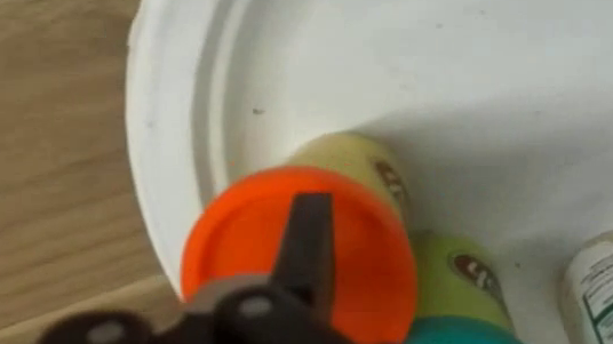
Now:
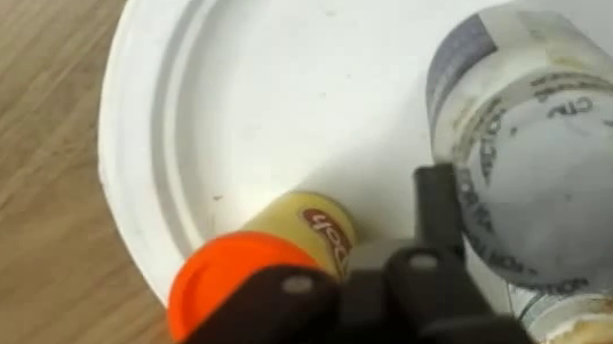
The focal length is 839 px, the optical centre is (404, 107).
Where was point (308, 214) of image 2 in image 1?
[380, 168]
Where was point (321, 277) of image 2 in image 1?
on the gripper
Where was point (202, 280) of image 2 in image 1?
[249, 216]
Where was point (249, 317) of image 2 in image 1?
on the gripper
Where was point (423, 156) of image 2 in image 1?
[528, 137]
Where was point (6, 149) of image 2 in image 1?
out of view
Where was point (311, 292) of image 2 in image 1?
on the gripper
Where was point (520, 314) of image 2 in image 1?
out of view
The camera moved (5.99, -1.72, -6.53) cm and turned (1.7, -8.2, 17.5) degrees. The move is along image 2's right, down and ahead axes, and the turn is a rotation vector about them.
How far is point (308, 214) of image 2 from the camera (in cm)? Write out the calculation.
Same point in image 1: (380, 168)
Lens distortion: small
Corrected for the turn = (380, 168) rotated by (-1.7, 8.2, -17.5) degrees = (522, 179)
Parallax in x = 522 - 308 = 214 px
Pixels from centre = 522 - 404 = 118 px
Depth = (focal length * move right - pixels from centre * move ahead) / parallax = (839 * 5.99 - 118 * (-6.53)) / 214 = (5025.61 - (-770.54)) / 214 = 5796.15 / 214 = 27.1 cm
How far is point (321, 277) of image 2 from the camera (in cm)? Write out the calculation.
Same point in image 1: it moves with the camera, so can't triangulate
Estimated depth ~ 12.1 cm
